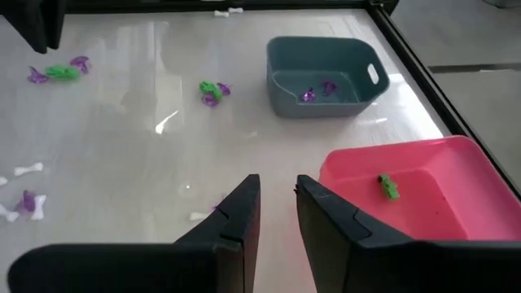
In image coordinates, the gripper lies on the following side of the white bone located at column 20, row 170: right.
Gripper direction (vertical, image) to get closer to the pink bin located at column 457, row 204: down.
The white bone sits, compared with the blue-grey bin located at column 310, row 60, to the left in the photo.
Which way the white bone moves to reach the pink bin located at column 457, row 204, left or right in the image: right.
Sliding the pink bin located at column 457, row 204 over to the blue-grey bin located at column 310, row 60 would move it in the image in this vertical direction: up.
